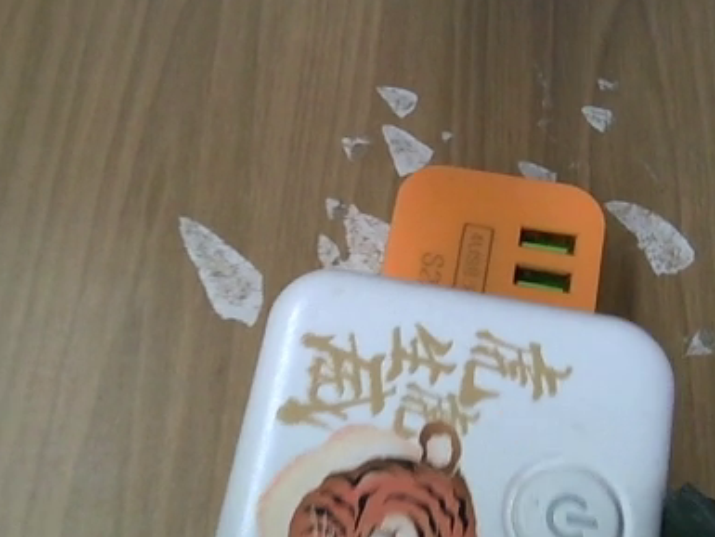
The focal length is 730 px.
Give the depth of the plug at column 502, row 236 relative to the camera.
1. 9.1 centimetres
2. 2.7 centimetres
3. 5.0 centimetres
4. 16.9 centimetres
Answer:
4
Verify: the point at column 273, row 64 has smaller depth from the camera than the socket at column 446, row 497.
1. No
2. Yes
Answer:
1
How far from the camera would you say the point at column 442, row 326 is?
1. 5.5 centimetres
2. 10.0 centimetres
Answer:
2
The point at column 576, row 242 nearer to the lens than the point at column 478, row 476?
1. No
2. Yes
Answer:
1
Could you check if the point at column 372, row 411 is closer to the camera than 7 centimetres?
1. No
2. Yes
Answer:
1
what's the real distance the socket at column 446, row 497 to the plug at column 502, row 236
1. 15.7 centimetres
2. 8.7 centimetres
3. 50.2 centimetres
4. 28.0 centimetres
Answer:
2
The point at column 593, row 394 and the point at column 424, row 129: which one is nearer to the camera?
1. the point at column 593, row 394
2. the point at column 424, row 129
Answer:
1
